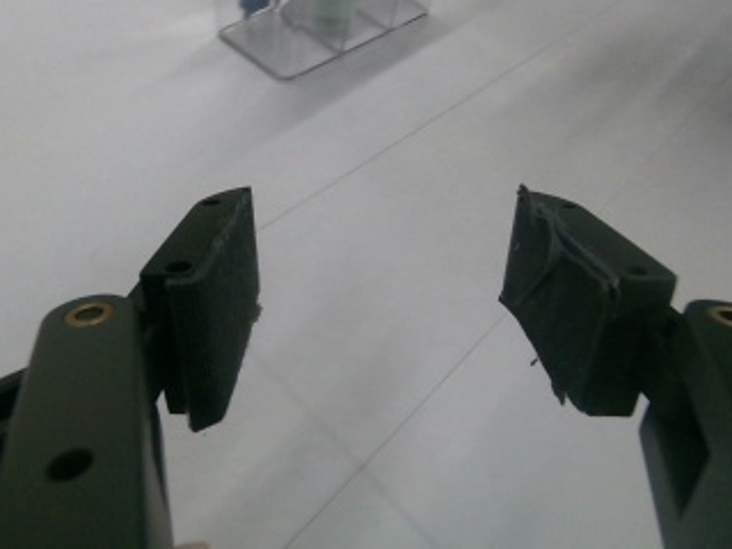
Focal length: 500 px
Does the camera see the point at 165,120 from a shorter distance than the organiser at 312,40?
Yes
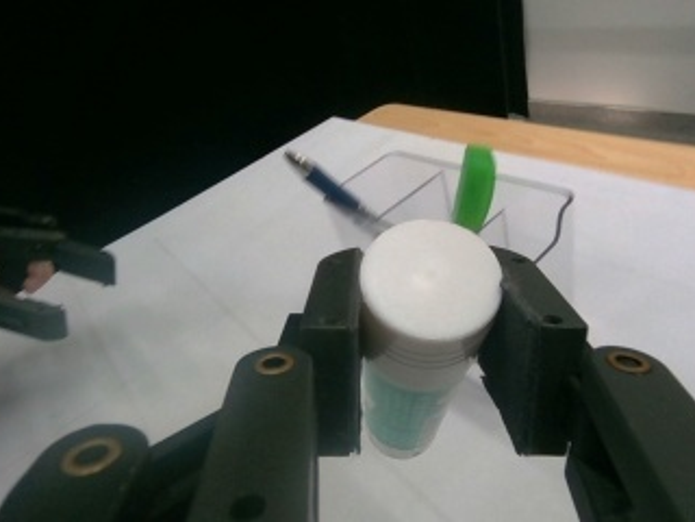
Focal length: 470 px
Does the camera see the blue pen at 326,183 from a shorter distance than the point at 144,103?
Yes
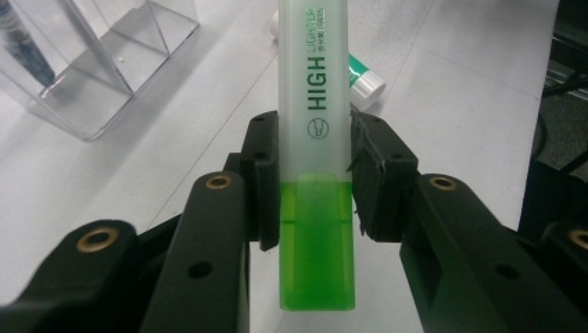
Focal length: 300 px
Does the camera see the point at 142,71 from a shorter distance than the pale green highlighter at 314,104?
No
